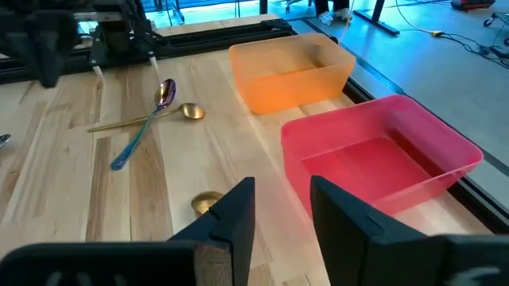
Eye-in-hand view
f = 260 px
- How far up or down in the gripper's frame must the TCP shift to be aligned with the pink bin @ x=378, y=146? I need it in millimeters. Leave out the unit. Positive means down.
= 75
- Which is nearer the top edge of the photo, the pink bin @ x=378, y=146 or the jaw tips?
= the pink bin @ x=378, y=146
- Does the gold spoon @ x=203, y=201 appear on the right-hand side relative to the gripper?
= nope
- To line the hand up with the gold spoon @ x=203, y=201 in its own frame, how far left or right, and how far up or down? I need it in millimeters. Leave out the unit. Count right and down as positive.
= [-73, 108]
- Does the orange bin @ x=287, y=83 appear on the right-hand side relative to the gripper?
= yep
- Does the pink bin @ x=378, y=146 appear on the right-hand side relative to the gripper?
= yep
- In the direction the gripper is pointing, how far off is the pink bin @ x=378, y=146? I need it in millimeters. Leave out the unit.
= 241
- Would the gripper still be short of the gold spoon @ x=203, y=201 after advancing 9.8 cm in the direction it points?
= yep
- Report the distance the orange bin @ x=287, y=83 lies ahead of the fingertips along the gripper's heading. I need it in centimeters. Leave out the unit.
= 30
